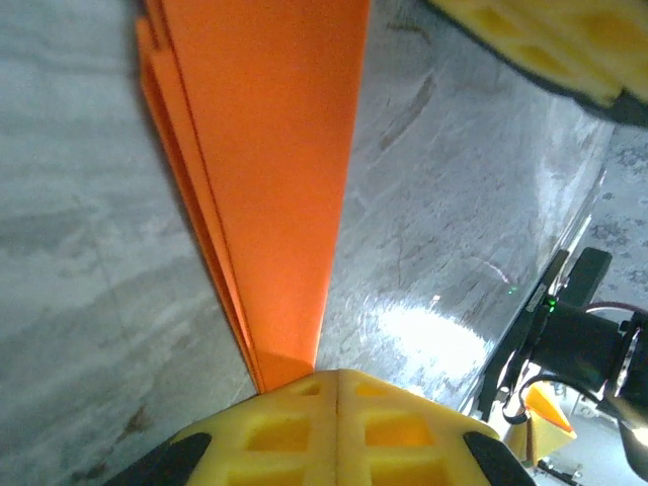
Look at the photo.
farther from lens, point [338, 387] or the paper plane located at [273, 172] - point [338, 387]
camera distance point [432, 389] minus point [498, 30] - 12.4 cm
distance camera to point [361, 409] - 7.1 cm
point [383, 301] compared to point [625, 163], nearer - point [383, 301]
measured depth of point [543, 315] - 33.8 cm
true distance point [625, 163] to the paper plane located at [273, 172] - 62.1 cm
